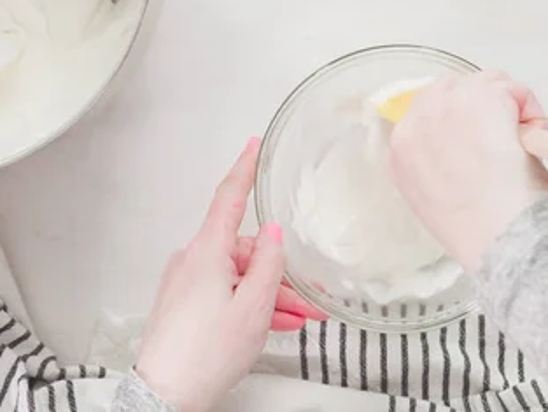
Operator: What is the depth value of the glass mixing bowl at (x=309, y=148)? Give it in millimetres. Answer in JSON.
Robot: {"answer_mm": 970}
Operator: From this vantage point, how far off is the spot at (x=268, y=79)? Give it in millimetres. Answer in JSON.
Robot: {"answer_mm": 1015}
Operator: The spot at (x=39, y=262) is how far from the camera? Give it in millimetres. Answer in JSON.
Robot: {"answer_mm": 1018}
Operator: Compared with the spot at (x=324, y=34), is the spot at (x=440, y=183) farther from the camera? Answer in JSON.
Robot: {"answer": false}
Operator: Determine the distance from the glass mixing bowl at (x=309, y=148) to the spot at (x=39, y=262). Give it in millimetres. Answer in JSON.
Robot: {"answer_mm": 193}
